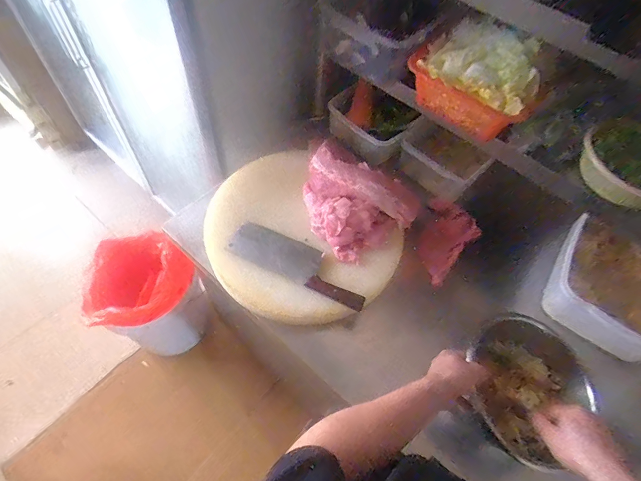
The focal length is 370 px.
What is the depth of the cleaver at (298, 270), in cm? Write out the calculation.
Opposite edges: (232, 237), (365, 298)
Physical size ~ 29.5 cm
Size in pixels = sqrt((365 - 232)**2 + (298 - 237)**2) = 146 px
Depth = focal length * physical size / size in pixels = 370 * 29.5 / 146 = 74.8 cm
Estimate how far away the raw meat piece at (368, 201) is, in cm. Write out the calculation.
Opposite edges: (325, 140), (406, 229)
Physical size ~ 25.7 cm
Size in pixels = sqrt((406 - 325)**2 + (229 - 140)**2) = 120 px
Depth = focal length * physical size / size in pixels = 370 * 25.7 / 120 = 79.2 cm
